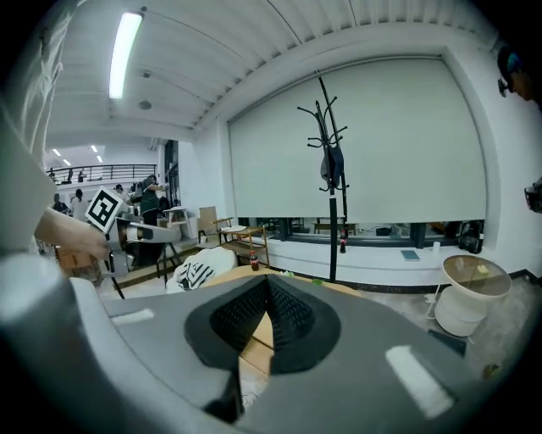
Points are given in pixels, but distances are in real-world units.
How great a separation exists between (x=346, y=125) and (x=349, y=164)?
0.422 meters

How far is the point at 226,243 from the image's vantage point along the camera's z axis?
5.848 ft

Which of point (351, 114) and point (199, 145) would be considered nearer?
point (351, 114)

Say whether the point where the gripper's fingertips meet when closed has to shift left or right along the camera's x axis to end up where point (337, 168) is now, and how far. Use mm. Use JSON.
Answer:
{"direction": "right", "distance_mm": 460}

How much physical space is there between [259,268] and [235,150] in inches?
75.42

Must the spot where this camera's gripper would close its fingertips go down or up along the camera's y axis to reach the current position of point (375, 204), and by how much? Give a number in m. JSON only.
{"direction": "up", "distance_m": 0.120}

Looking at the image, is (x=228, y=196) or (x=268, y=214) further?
(x=228, y=196)

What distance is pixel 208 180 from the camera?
90.79 inches

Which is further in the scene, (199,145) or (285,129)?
(199,145)

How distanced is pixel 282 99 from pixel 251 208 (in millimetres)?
1649

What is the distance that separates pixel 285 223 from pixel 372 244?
1.089 metres

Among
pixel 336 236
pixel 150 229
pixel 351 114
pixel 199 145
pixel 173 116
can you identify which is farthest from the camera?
pixel 199 145

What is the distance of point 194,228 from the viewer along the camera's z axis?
277.6 cm

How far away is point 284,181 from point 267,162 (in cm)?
38.5

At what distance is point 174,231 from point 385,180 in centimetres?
151.9

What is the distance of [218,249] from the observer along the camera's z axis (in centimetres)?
157.5

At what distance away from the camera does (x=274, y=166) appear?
1654 millimetres

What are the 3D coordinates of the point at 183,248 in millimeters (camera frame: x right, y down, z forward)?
(-1627, 714, 2169)

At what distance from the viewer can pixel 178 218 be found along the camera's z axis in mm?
2725

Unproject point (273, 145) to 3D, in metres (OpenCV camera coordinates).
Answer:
(0.078, -0.885, 1.612)

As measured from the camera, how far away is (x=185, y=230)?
2788mm

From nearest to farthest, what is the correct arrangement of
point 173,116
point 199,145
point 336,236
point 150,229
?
point 150,229 < point 336,236 < point 173,116 < point 199,145

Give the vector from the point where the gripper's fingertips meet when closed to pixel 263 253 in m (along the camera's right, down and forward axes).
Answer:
(-0.051, 0.509, 1.560)

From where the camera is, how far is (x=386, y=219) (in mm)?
986

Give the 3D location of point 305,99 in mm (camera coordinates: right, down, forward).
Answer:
(456, -1374, 1255)

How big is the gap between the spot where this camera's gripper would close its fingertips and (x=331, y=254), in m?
0.958

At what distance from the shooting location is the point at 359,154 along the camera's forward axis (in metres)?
1.060
